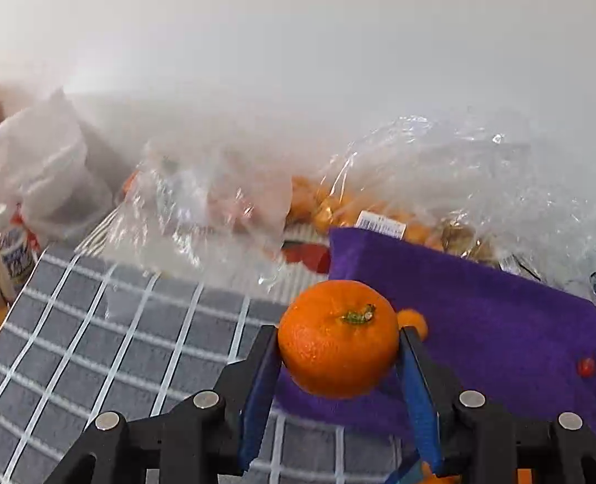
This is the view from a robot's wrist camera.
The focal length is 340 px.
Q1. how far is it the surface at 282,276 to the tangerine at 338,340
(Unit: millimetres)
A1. 242

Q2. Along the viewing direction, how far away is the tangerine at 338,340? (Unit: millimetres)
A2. 98

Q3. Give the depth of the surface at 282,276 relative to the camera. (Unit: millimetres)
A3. 339

